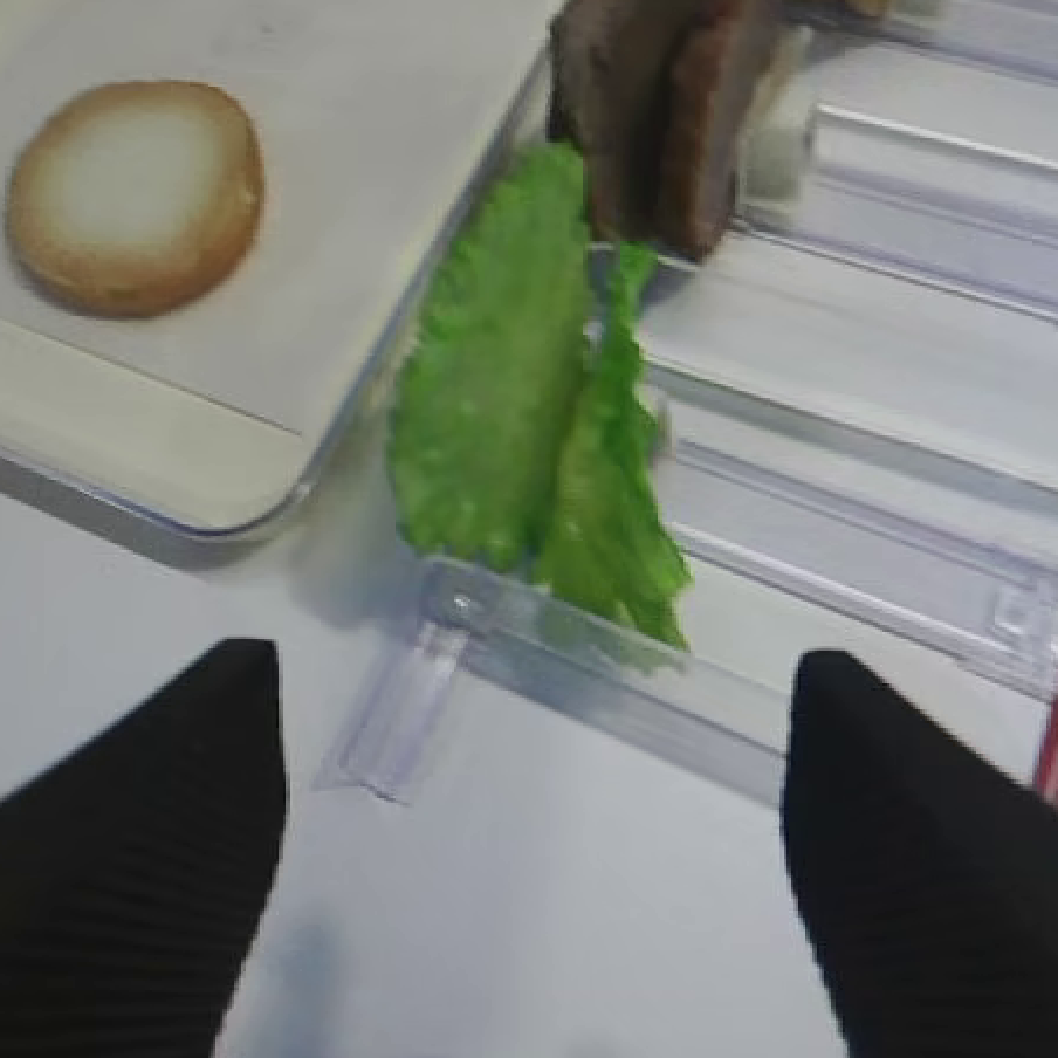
In the real world, how wide is the bun at (136, 188)?
about 3.7 inches

